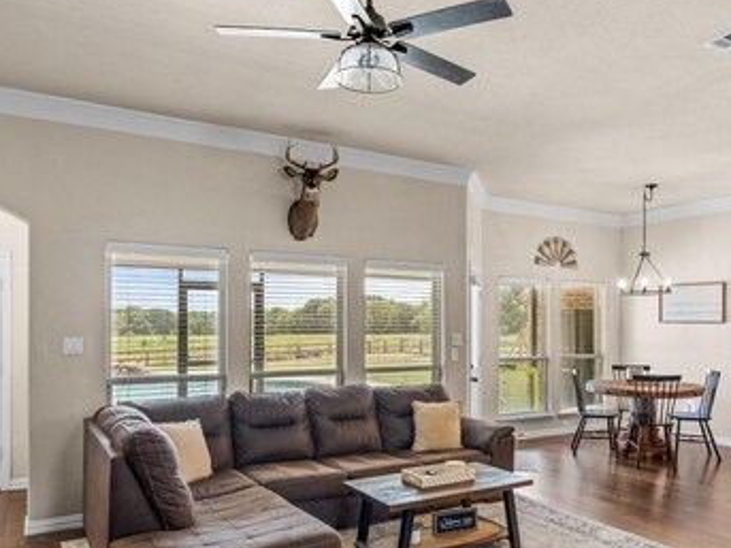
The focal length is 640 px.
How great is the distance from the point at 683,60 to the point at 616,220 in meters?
5.30

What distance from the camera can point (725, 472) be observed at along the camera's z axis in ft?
19.1

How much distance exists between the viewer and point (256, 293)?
544 centimetres

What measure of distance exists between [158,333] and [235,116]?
175 centimetres

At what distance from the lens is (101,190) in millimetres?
4928

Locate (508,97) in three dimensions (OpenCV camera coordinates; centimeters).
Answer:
(98, -119, 439)

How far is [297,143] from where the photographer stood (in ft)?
18.4

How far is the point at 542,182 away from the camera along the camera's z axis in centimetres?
693

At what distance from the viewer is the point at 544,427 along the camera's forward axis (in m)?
7.94

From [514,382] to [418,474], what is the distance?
448 centimetres

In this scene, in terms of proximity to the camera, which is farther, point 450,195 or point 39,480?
point 450,195

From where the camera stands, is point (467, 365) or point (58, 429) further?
point (467, 365)

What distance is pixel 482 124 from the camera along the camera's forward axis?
5.00 m

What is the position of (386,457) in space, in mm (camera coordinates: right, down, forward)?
(169, 1372, 4701)

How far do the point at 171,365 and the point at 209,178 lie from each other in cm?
150

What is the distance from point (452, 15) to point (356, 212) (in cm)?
337

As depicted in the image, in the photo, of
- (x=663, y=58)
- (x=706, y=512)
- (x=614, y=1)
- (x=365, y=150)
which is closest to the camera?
(x=614, y=1)

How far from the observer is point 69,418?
4.72 metres

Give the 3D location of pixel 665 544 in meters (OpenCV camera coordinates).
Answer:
(1.95, 1.76, 3.89)

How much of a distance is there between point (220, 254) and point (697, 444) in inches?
231

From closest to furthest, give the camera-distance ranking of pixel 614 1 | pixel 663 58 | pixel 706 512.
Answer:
pixel 614 1 → pixel 663 58 → pixel 706 512

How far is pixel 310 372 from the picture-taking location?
5604 millimetres
